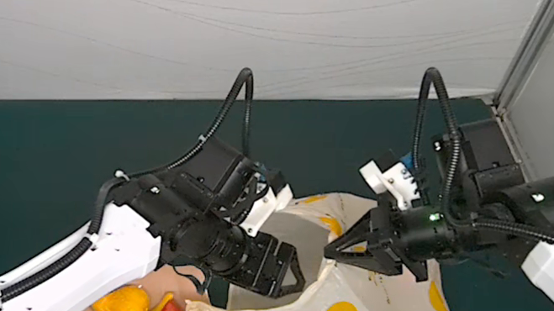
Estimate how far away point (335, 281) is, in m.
0.74
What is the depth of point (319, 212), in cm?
78.7
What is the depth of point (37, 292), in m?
0.48
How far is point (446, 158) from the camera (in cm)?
62.8
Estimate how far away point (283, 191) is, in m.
0.76
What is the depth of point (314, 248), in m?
0.72
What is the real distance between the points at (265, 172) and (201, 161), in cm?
12.3
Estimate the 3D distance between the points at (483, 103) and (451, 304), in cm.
51.4
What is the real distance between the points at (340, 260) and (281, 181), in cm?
11.7
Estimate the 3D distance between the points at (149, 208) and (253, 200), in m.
0.15
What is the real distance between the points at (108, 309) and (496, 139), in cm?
56.4
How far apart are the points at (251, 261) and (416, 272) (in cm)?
18.1
